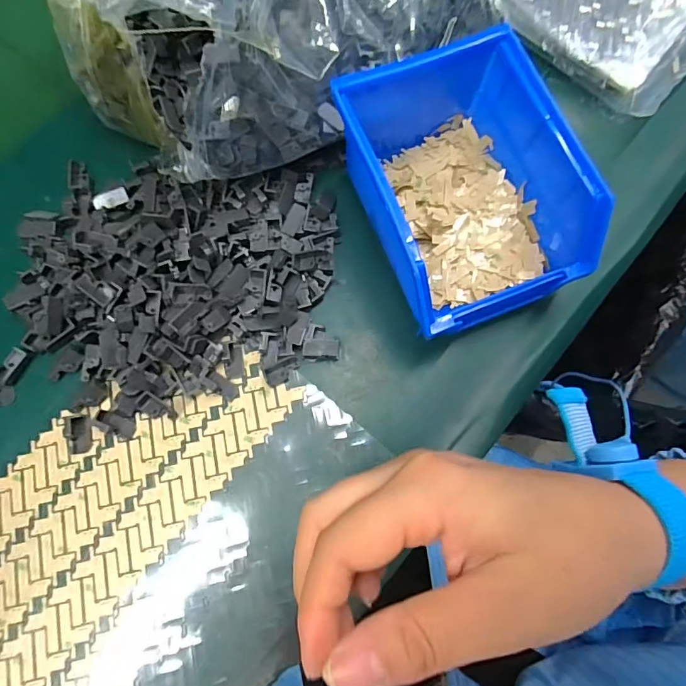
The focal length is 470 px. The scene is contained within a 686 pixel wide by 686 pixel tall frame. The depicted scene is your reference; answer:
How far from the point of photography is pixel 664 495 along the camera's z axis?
162mm

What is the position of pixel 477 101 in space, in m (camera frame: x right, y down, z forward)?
(0.085, -0.152, 0.294)

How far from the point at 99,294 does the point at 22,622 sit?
179mm

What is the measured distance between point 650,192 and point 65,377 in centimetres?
39.0

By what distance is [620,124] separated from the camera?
0.33 metres

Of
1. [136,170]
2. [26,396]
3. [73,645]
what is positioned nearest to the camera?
[73,645]

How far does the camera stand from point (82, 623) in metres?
0.25

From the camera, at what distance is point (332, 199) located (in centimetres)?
30.7

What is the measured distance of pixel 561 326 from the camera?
285 mm

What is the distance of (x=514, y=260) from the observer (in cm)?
28.2

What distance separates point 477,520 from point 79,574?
0.23 m

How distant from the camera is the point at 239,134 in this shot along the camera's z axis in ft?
0.91

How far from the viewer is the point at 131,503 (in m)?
0.26

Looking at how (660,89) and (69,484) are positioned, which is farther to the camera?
(660,89)

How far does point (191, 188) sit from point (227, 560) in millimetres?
224

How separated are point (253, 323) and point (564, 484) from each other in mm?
185

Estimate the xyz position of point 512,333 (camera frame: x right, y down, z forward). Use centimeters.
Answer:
(10.6, -0.6, 29.0)

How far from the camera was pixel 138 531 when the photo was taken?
25.7 cm

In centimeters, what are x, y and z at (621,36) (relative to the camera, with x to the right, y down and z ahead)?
(19.4, -21.3, 32.3)

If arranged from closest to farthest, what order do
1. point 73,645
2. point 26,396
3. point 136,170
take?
point 73,645 → point 26,396 → point 136,170

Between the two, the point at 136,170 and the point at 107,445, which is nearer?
the point at 107,445

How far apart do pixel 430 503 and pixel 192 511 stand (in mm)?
167
